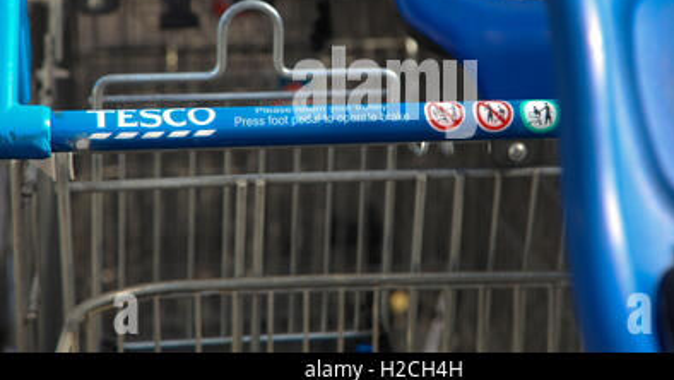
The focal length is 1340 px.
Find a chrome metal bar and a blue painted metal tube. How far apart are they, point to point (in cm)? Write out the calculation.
Chrome metal bar: pixel (221, 57), depth ≈ 125.8 cm
Blue painted metal tube: pixel (298, 125), depth ≈ 102.8 cm
Offset in the image plane ≈ 10.7 cm
Depth offset = 125.8 - 102.8 = 23.0 cm
Straight-line distance = sqrt(offset in the image plane^2 + depth offset^2) = sqrt(10.7^2 + 23.0^2) = 25.4 cm
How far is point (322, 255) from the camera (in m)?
1.867
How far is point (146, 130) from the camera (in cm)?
101.2
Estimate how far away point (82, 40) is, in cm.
176.6
